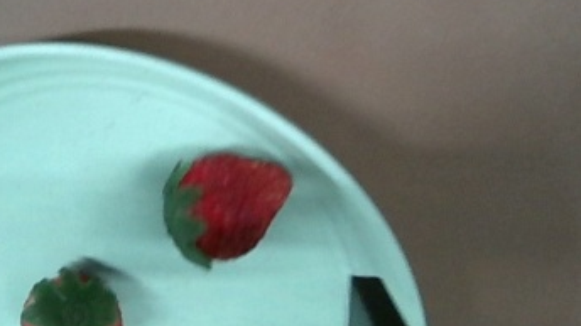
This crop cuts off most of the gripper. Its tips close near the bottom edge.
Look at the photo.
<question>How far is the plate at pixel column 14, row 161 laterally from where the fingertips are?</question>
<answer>Left: 0.05 m.</answer>
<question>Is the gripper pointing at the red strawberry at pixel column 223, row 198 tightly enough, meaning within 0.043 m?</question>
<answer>Yes.</answer>
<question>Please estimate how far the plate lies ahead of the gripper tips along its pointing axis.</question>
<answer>0.05 m.</answer>
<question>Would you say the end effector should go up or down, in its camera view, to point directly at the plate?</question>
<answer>Up.</answer>
